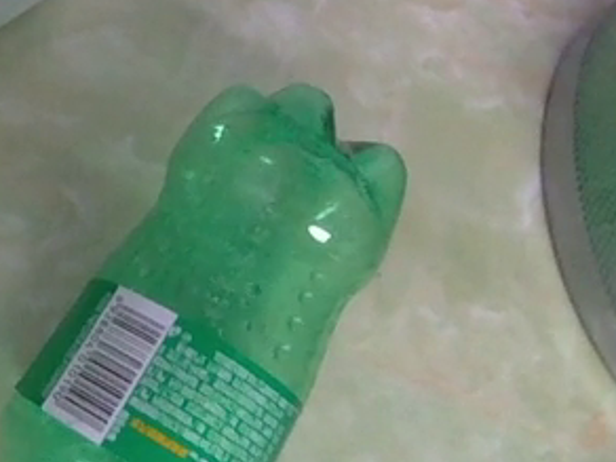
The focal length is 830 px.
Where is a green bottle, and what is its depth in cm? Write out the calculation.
Pixel: (148, 418)
Edge pixels: (54, 337), (277, 453)
Span in the image = sqrt((277 - 54)^2 + (453 - 337)^2) = 251 px
Real span: about 5.7 cm
Distance from the camera = focal length * real span / span in the image = 830 * 5.7 / 251 = 18.8 cm
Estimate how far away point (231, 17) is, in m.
0.277
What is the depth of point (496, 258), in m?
0.293
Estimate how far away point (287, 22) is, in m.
0.286
